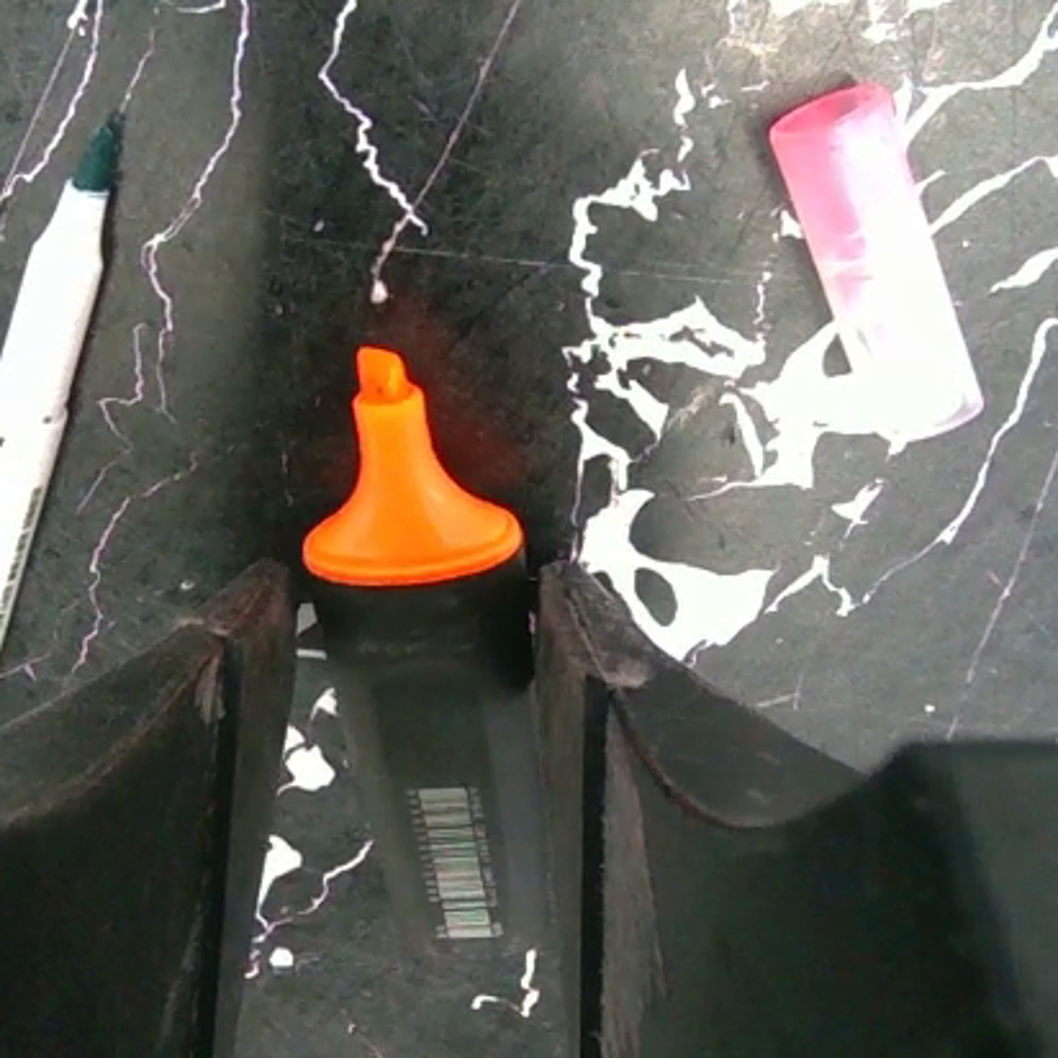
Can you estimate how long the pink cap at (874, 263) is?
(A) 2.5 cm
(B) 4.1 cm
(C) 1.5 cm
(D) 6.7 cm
(B) 4.1 cm
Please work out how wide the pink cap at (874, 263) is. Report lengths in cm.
1.2 cm.
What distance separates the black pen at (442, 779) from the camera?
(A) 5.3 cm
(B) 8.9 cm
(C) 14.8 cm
(C) 14.8 cm
